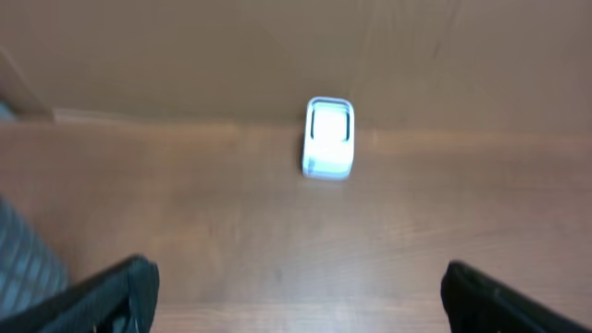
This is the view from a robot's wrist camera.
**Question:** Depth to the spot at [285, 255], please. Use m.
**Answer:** 0.483m

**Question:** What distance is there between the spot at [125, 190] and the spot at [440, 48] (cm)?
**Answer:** 62.7cm

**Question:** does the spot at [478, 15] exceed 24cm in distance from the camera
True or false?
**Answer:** true

